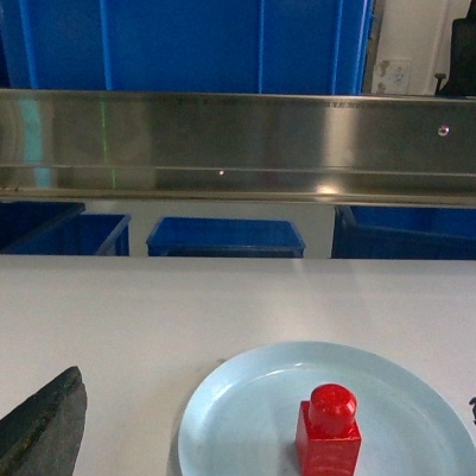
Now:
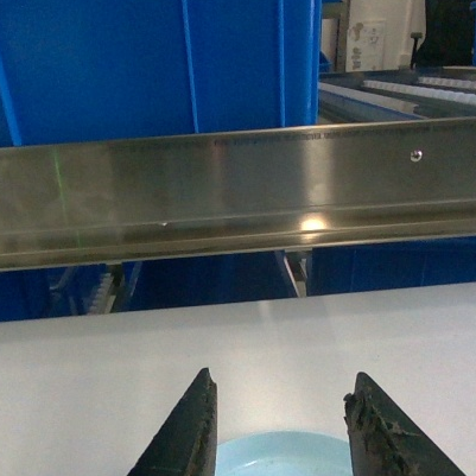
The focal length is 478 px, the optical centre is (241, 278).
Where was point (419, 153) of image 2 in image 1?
[446, 129]
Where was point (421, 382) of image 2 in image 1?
[436, 327]
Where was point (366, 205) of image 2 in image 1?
[396, 171]
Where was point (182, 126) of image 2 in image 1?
[247, 86]
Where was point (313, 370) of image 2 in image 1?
[340, 311]
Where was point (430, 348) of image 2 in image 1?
[444, 304]
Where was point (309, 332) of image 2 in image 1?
[336, 285]
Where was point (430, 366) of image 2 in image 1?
[444, 316]
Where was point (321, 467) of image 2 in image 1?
[347, 372]
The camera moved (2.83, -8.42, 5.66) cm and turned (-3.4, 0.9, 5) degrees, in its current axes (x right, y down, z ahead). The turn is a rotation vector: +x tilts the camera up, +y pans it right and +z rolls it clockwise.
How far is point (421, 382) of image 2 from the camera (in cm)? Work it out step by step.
Match in image 1: (436, 327)
Lens distortion: small
Corrected for the turn = (436, 327) rotated by (3.4, -0.9, -5) degrees = (429, 282)
Disparity in y = 282 − 382 = -100 px
Pixels from centre = 282 − 278 = 4 px
Depth = (focal length × move down − pixels from centre × move ahead) ÷ disparity = (478 × (-8.42) − 4 × 5.66) ÷ (-100) = (-4024.76 − 22.64) ÷ (-100) = -4047.4 ÷ (-100) = 40.5 cm
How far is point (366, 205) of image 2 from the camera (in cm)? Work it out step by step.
Match in image 1: (396, 171)
Lens distortion: small
Corrected for the turn = (396, 171) rotated by (3.4, -0.9, -5) degrees = (379, 128)
Disparity in y = 128 − 205 = -77 px
Pixels from centre = 128 − 278 = -150 px
Depth = (focal length × move down − pixels from centre × move ahead) ÷ disparity = (478 × (-8.42) − (-150) × 5.66) ÷ (-77) = (-4024.76 − (-849)) ÷ (-77) = -3175.76 ÷ (-77) = 41.2 cm
